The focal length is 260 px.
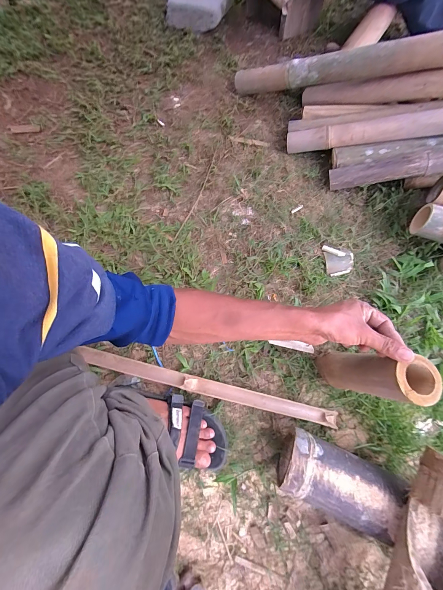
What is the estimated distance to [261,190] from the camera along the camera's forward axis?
73.0 cm

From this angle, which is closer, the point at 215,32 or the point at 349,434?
the point at 349,434

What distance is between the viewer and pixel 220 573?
19.95 inches

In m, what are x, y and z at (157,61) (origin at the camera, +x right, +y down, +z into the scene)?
(-0.228, -0.828, 0.870)

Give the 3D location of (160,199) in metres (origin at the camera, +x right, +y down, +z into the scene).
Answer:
(-0.175, -0.276, 0.724)

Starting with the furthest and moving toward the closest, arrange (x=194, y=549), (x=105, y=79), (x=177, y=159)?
(x=105, y=79)
(x=177, y=159)
(x=194, y=549)

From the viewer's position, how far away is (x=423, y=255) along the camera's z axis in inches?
26.64

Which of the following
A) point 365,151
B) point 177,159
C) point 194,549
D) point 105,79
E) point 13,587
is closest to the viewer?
point 13,587

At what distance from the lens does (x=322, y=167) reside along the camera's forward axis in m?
0.752

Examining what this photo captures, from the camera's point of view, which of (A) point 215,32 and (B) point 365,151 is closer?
(B) point 365,151

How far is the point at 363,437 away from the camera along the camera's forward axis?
543 millimetres

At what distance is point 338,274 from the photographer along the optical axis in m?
0.672

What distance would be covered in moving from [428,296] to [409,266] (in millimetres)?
79

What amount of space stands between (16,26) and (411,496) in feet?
5.881

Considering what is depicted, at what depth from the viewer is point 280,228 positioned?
2.295ft

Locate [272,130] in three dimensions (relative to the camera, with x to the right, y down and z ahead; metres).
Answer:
(0.156, -0.523, 0.808)

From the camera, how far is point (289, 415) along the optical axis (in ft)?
1.875

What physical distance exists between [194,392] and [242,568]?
30.8 cm

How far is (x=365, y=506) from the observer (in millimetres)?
451

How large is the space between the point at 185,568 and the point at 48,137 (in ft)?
3.680

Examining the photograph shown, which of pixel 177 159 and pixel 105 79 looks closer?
pixel 177 159

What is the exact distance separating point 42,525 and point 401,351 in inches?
16.04

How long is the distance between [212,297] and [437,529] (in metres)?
0.496
